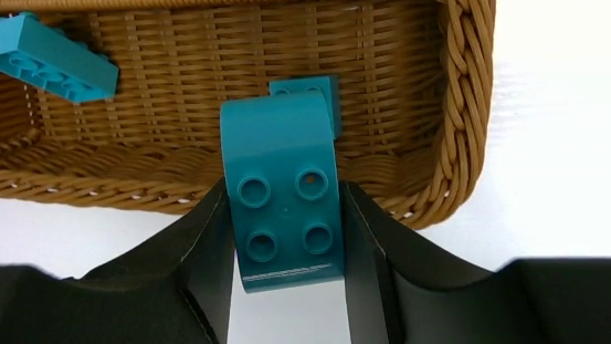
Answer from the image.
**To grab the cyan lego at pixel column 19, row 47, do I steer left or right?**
left

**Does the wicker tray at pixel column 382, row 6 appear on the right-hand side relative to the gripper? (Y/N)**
Y.

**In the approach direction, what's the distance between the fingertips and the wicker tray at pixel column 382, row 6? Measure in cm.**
10.5

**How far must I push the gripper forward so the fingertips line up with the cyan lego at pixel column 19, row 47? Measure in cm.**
8.1

